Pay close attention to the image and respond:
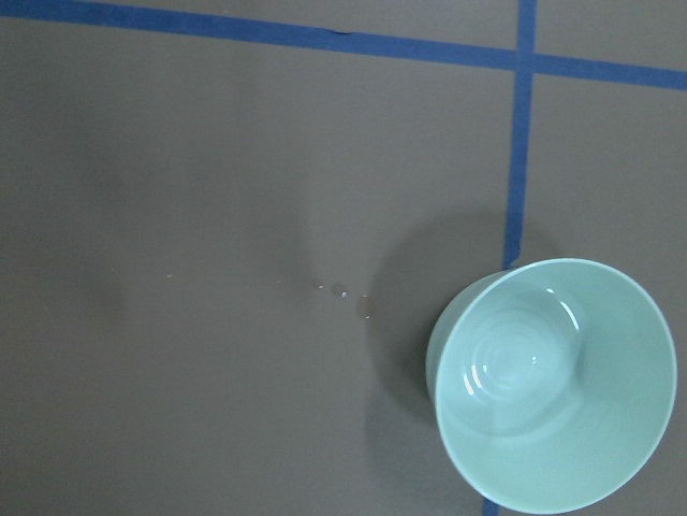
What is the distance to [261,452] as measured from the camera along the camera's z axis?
25.3 centimetres

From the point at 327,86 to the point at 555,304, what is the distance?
6.43 inches

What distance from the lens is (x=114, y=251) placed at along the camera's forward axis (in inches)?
9.12

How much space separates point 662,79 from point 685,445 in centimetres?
21.2

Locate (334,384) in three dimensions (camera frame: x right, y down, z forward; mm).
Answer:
(-5, 64, 255)

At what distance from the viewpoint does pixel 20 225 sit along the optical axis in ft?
0.736

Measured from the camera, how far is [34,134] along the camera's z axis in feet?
0.728

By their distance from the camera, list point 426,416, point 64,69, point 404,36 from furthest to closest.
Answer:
point 426,416
point 404,36
point 64,69

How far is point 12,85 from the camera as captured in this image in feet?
0.717

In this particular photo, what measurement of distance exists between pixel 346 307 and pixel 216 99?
0.118 m

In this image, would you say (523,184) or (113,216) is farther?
(523,184)

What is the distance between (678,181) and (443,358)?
178 mm

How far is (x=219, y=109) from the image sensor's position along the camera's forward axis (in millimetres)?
233

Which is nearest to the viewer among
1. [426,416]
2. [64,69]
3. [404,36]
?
[64,69]

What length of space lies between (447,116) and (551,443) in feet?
0.593

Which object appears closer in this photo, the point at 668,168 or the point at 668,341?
the point at 668,341

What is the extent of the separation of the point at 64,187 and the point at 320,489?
19.4 centimetres

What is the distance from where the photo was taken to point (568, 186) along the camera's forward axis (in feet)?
0.869

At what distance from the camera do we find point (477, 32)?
24.8cm

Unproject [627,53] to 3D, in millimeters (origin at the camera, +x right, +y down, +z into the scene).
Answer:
(150, -109, 262)

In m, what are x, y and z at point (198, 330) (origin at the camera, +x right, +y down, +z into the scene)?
(-0.071, 0.034, 0.242)

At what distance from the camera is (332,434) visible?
25.8 cm
